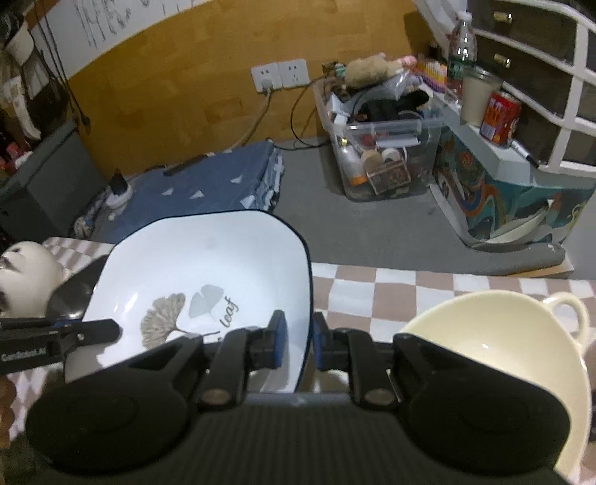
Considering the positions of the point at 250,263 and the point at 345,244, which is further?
the point at 345,244

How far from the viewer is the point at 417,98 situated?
0.51 m

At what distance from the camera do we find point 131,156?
36.43 inches

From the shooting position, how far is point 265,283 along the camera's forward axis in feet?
0.61

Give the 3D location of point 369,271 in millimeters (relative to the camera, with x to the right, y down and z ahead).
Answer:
(66, 14, 255)

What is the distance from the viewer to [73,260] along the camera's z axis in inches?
14.50

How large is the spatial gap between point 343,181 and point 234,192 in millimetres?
265

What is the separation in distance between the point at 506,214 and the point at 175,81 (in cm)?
98.6

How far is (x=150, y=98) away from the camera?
0.75 m

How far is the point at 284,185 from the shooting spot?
0.72 m

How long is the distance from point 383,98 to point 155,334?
2.042 feet

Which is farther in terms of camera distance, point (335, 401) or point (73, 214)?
point (73, 214)

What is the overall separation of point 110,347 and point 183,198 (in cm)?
60.6

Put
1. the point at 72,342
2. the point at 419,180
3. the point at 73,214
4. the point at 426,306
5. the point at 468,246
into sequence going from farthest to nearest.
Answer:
1. the point at 73,214
2. the point at 419,180
3. the point at 468,246
4. the point at 426,306
5. the point at 72,342

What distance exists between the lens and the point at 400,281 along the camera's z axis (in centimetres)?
24.0

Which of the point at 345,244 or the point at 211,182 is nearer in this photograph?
the point at 345,244

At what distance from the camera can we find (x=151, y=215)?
2.236 ft

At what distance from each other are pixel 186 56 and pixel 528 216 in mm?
1003

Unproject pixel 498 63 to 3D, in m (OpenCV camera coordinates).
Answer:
(0.372, -0.359, 0.316)

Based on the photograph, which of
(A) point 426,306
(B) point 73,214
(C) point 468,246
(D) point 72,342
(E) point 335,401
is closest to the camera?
(E) point 335,401

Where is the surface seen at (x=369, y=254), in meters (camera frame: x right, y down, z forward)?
(0.137, -0.003, 0.525)

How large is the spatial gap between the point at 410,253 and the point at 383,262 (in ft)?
0.19

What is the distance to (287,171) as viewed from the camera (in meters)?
0.76
